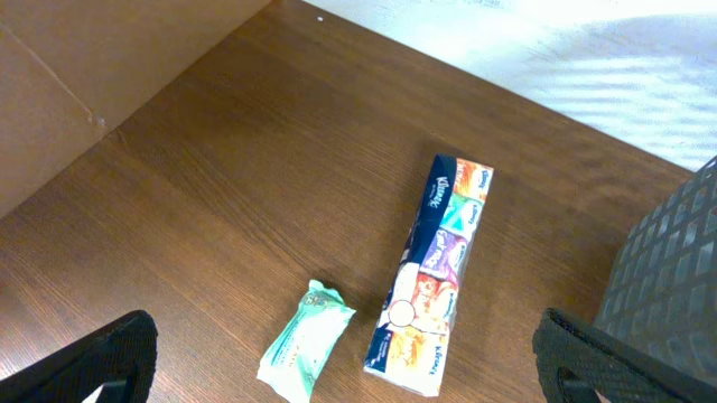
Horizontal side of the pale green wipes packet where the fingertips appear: right
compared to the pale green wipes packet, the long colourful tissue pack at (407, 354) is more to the right in this shot.
